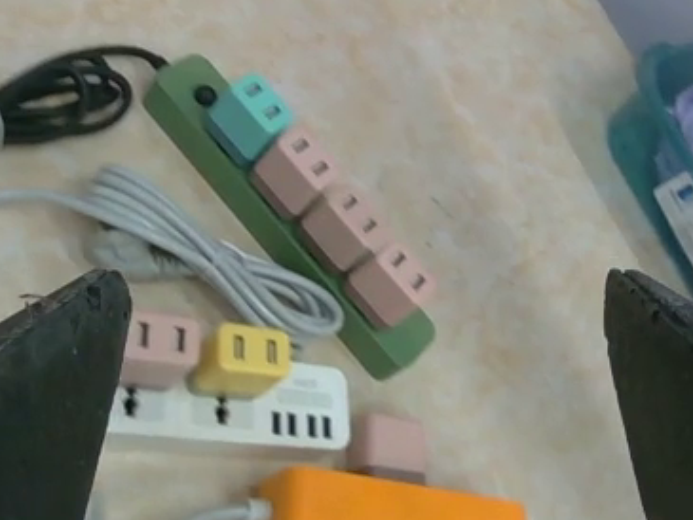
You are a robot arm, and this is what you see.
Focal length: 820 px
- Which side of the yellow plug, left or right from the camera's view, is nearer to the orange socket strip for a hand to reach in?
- Right
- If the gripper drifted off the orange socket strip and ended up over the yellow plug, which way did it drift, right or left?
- Left
